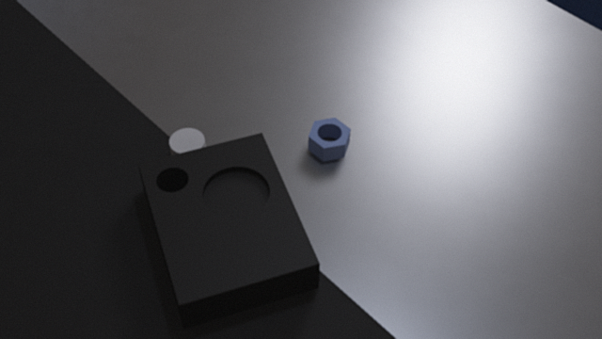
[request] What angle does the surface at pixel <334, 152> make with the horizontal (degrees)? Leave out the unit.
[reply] 90
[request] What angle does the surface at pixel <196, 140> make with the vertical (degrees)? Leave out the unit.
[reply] 90
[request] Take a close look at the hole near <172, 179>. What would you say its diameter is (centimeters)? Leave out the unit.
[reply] 2.5
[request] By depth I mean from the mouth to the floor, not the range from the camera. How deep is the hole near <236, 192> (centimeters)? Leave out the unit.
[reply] 0.5
